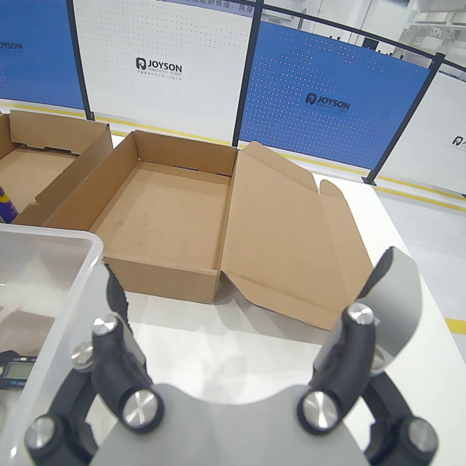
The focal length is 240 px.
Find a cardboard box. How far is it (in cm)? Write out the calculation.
Position in the image: (179, 212)
Edge pixels: (72, 193), (365, 250)
Span in the image = √((365 − 72)² + (250 − 193)²) = 298 px
Real span ≈ 48.3 cm
Depth = focal length × real span ÷ span in the image = 240 × 48.3 ÷ 298 = 38.9 cm
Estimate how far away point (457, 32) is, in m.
1.988
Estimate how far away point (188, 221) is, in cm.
40.3
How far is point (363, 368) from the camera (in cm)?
6.4
